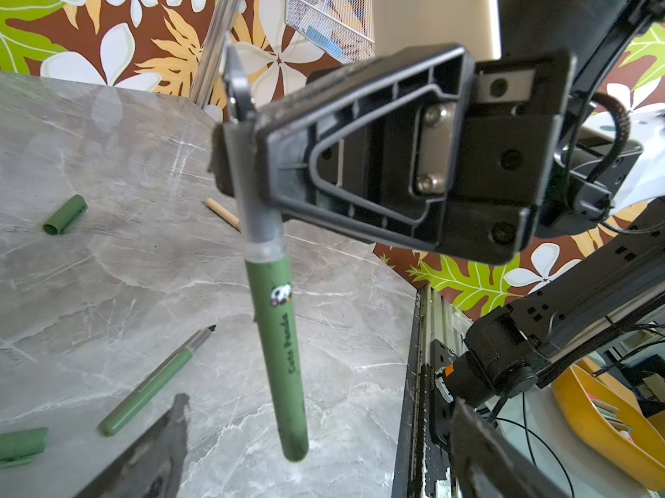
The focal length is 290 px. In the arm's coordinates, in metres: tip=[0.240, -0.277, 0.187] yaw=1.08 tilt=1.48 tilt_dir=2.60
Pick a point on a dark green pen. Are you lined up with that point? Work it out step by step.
Dark green pen: at (278, 344)
Spot straight below the gripper: (300, 444)
Error right in the picture ≈ -0.023 m
Error up in the picture ≈ 0.007 m
Picture right, in the arm's axes = (cos(yaw), sin(yaw)) = (cos(1.08), sin(1.08)) = (0.471, 0.882)
Picture up, in the arm's axes = (-sin(yaw), cos(yaw)) = (-0.882, 0.471)
Move = error right · picture right + error up · picture up = -0.023 · (0.471, 0.882) + 0.007 · (-0.882, 0.471) = (-0.017, -0.017) m
Goal = tip + move = (0.240, -0.277) + (-0.017, -0.017) = (0.223, -0.294) m
Distance to move = √((-0.017)² + (-0.017)²) = 0.024 m
Lined up (within 0.02 m)? 0.024 ≥ 0.02, so no
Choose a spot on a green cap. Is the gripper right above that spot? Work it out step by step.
Green cap: at (65, 215)
Spot straight below the gripper: (300, 444)
Error right in the picture ≈ -0.202 m
Error up in the picture ≈ 0.222 m
Picture right, in the arm's axes = (cos(yaw), sin(yaw)) = (cos(1.08), sin(1.08)) = (0.471, 0.882)
Picture up, in the arm's axes = (-sin(yaw), cos(yaw)) = (-0.882, 0.471)
Move = error right · picture right + error up · picture up = -0.202 · (0.471, 0.882) + 0.222 · (-0.882, 0.471) = (-0.291, -0.074) m
Goal = tip + move = (0.240, -0.277) + (-0.291, -0.074) = (-0.051, -0.351) m
Distance to move = √((-0.291)² + (-0.074)²) = 0.300 m
Lined up (within 0.02 m)? 0.300 ≥ 0.02, so no
